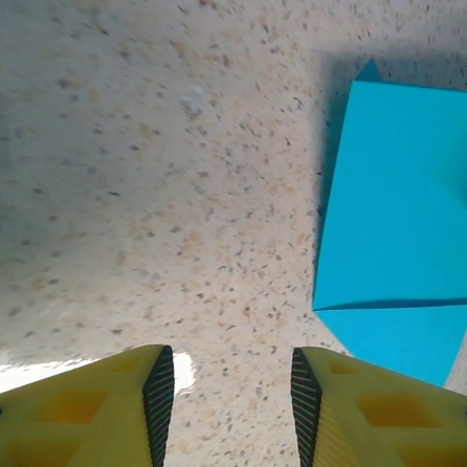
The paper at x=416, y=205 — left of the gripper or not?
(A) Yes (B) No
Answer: (B)
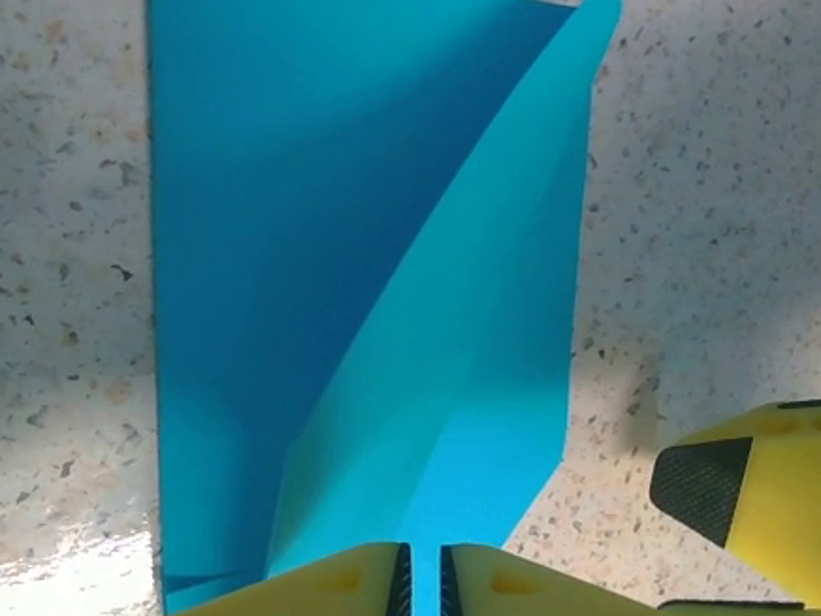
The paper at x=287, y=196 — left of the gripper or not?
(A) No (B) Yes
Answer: (B)
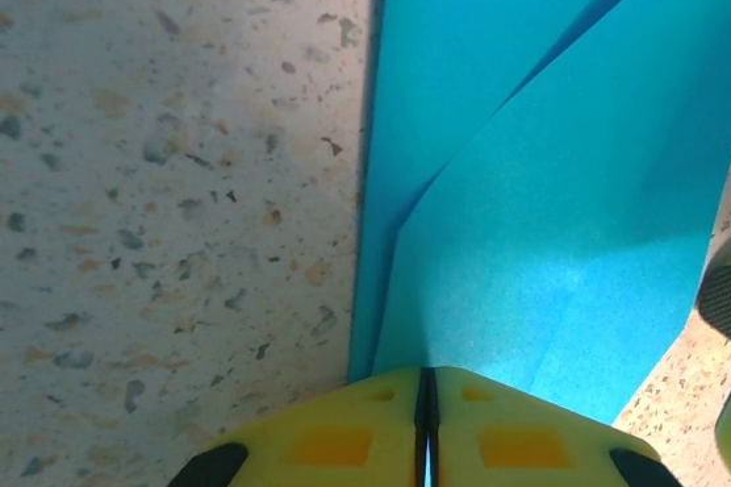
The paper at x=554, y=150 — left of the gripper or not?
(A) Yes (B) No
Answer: (B)
